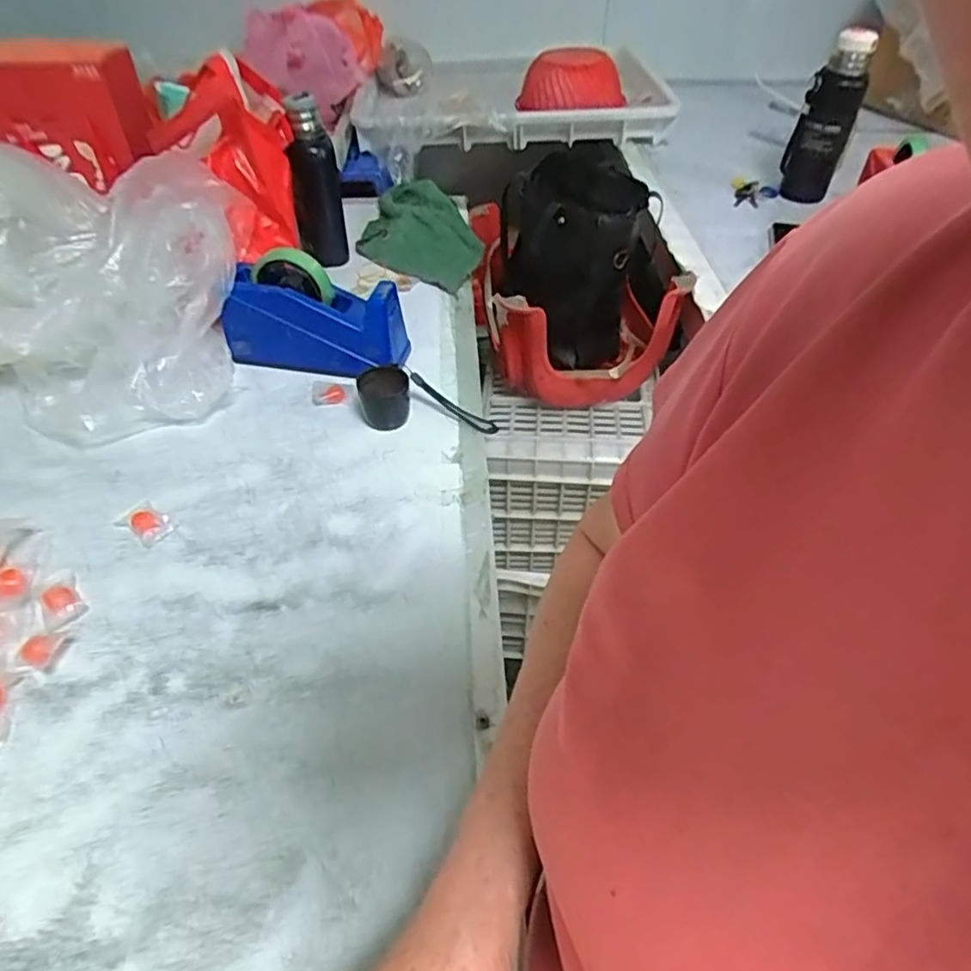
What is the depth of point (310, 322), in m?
0.693
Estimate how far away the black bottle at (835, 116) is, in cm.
98.0
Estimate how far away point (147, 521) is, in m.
0.571
